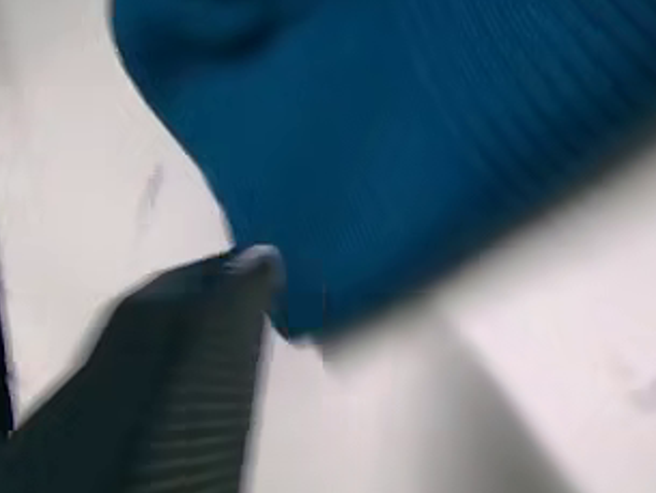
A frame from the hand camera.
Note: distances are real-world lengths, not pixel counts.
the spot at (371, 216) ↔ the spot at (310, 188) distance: 1.5 centimetres
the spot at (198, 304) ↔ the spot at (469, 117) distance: 6.4 centimetres
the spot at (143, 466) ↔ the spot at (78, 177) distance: 15.7 centimetres
